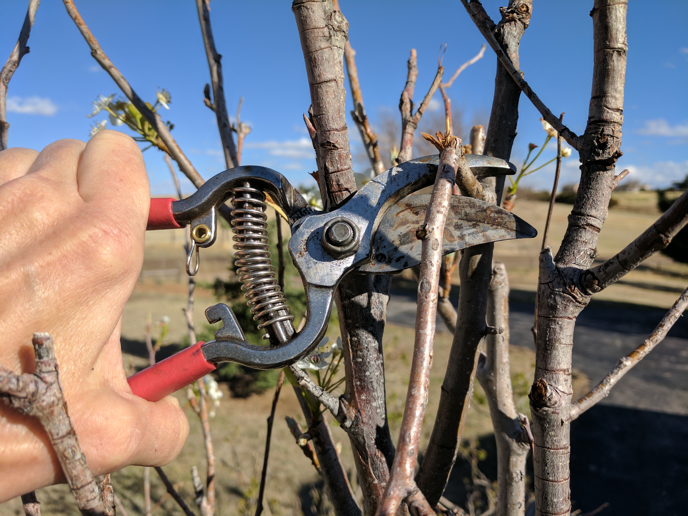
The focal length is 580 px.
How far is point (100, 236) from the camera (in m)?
0.164
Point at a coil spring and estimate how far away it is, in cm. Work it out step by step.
Location: (256, 258)
Edges: (243, 183), (269, 324)
Span in the image = √((269 - 243)² + (324 - 183)²) = 143 px
Real span ≈ 5.2 cm
Distance = focal length · real span / span in the image = 580 · 5.2 / 143 = 21.1 cm
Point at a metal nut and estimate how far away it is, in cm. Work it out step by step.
Location: (340, 237)
Edges: (340, 217), (340, 257)
Span in the image = 257 - 217 = 40 px
Real span ≈ 1.4 cm
Distance = focal length · real span / span in the image = 580 · 1.4 / 40 = 20.3 cm
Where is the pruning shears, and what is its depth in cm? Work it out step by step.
Location: (313, 253)
Edges: (128, 380), (514, 168)
Span in the image = √((514 - 128)² + (380 - 168)²) = 440 px
Real span ≈ 15.9 cm
Distance = focal length · real span / span in the image = 580 · 15.9 / 440 = 21.0 cm
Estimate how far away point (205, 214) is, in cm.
22.6
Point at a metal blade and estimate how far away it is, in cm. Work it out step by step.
Location: (456, 230)
Edges: (372, 246), (526, 222)
Span in the image = √((526 - 372)² + (246 - 222)²) = 156 px
Real span ≈ 5.3 cm
Distance = focal length · real span / span in the image = 580 · 5.3 / 156 = 19.7 cm
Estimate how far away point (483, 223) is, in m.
0.194
